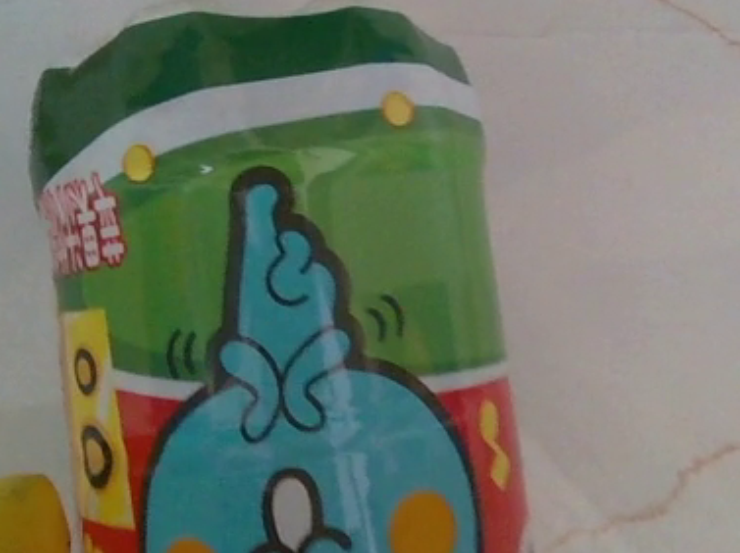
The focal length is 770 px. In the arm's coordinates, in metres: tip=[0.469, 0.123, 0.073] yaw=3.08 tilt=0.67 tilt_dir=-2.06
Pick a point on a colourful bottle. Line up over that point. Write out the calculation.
Colourful bottle: pixel (287, 346)
Where the gripper would land: (428, 513)
Gap right in the picture ~ -0.018 m
Gap up in the picture ~ 0.020 m
Picture right, in the arm's axes = (cos(yaw), sin(yaw)) = (cos(3.08), sin(3.08)) = (-0.998, 0.062)
Picture up, in the arm's axes = (-sin(yaw), cos(yaw)) = (-0.062, -0.998)
Move = gap right * picture right + gap up * picture up = -0.018 * (-0.998, 0.062) + 0.020 * (-0.062, -0.998) = (0.017, -0.021) m
Goal = tip + move = (0.469, 0.123) + (0.017, -0.021) = (0.486, 0.102) m
Distance to move = sqrt(0.017**2 + (-0.021)**2) = 0.027 m
Lined up already (within 0.02 m)? 0.027 >= 0.02, so no
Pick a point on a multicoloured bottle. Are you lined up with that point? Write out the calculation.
Multicoloured bottle: pixel (297, 404)
Where the gripper would land: (428, 513)
Gap right in the picture ~ -0.017 m
Gap up in the picture ~ 0.014 m
Picture right, in the arm's axes = (cos(yaw), sin(yaw)) = (cos(3.08), sin(3.08)) = (-0.998, 0.062)
Picture up, in the arm's axes = (-sin(yaw), cos(yaw)) = (-0.062, -0.998)
Move = gap right * picture right + gap up * picture up = -0.017 * (-0.998, 0.062) + 0.014 * (-0.062, -0.998) = (0.016, -0.015) m
Goal = tip + move = (0.469, 0.123) + (0.016, -0.015) = (0.485, 0.108) m
Distance to move = sqrt(0.016**2 + (-0.015)**2) = 0.022 m
Lined up (within 0.02 m)? 0.022 >= 0.02, so no
